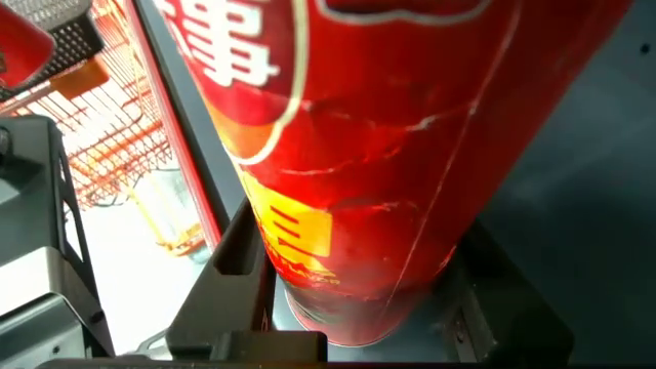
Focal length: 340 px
Prompt: Give me the depth of the spot at (412,329).
Response: 6.7 inches

Prompt: With the spot at (508,232) as zero, what's the depth of the spot at (28,147)?
Response: 7.2 inches

Prompt: Estimate how far from the lens the spot at (619,76) is.
Response: 9.3 inches

